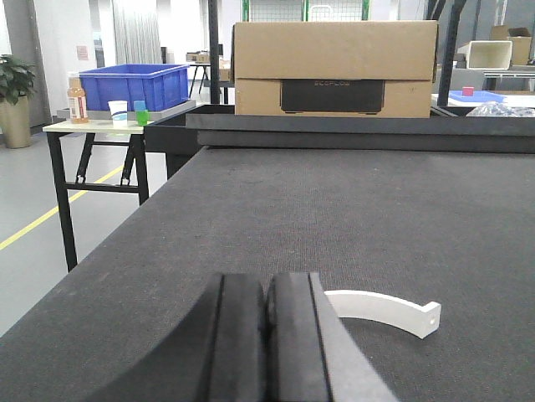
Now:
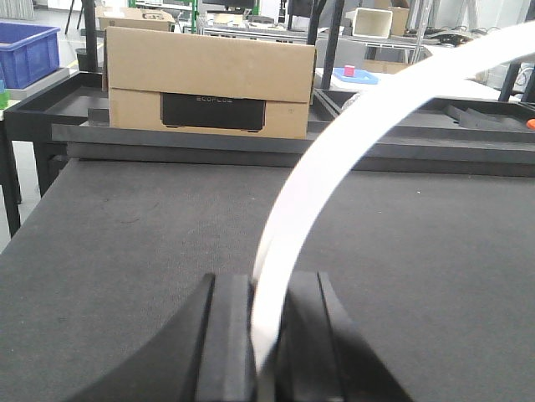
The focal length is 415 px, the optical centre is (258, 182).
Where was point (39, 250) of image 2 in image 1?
[176, 197]
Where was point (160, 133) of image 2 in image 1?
[280, 118]
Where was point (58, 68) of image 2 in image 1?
[187, 100]
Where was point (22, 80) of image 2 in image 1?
[159, 106]
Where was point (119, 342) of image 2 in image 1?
[251, 253]
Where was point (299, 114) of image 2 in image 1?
[421, 93]
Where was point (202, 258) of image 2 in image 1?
[327, 205]
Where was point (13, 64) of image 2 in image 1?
[152, 90]
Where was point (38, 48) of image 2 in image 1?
[172, 81]
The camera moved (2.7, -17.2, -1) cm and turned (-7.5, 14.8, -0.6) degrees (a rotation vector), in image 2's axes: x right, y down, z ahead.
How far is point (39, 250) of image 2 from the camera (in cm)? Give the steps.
Match in image 1: (176, 197)
Lens distortion: small
Corrected for the turn = (176, 197) rotated by (7.5, -14.8, 0.6) degrees = (55, 140)
Shift in y = 140 - 250 = -110 px
Pixels from centre = 140 - 182 = -42 px
Depth = (focal length · move down - pixels from centre · move ahead) / shift = (415 · (-17.2) - (-42) · (-1)) / (-110) = (-7138 - 42) / (-110) = -7180 / (-110) = 65.3 cm
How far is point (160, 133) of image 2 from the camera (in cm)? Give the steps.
Match in image 1: (280, 118)
Lens distortion: small
Corrected for the turn = (280, 118) rotated by (7.5, -14.8, 0.6) degrees = (171, 58)
Shift in y = 58 - 133 = -75 px
Pixels from centre = 58 - 182 = -124 px
Depth = (focal length · move down - pixels from centre · move ahead) / shift = (415 · (-17.2) - (-124) · (-1)) / (-75) = (-7138 - 124) / (-75) = -7262 / (-75) = 96.8 cm
